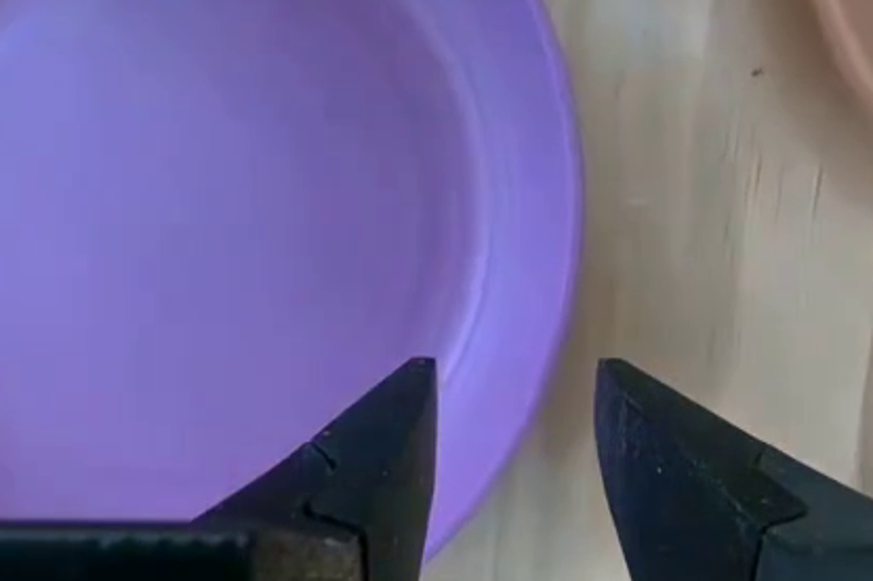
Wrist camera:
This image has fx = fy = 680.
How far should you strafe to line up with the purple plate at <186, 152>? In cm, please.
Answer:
left by 7.6
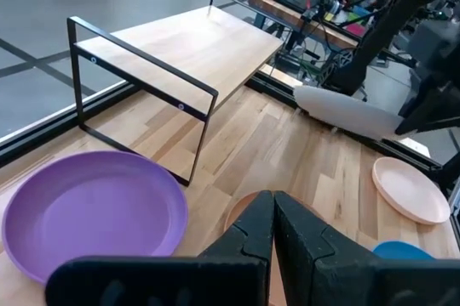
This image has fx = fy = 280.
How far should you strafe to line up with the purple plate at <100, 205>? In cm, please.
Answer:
left by 20.8
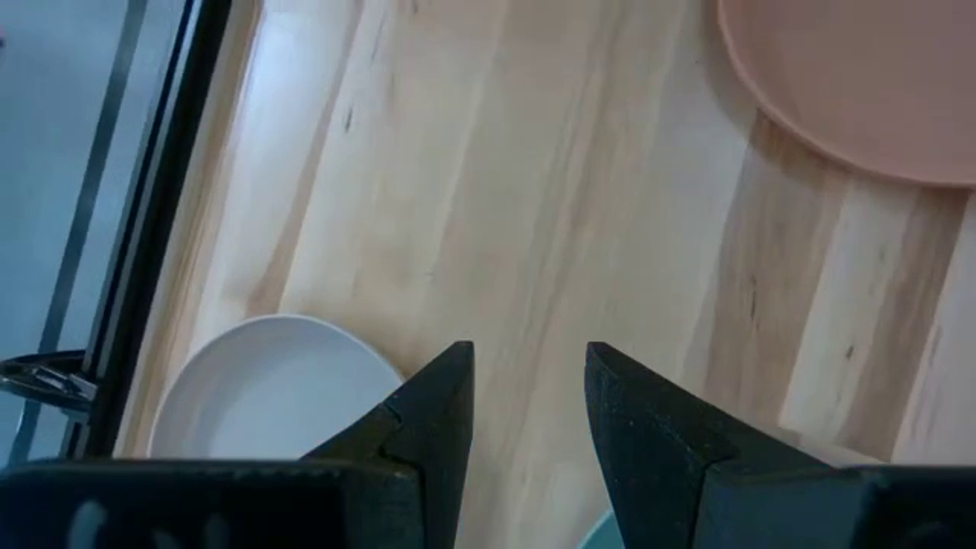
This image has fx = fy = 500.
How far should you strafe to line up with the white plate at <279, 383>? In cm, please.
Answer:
left by 13.5
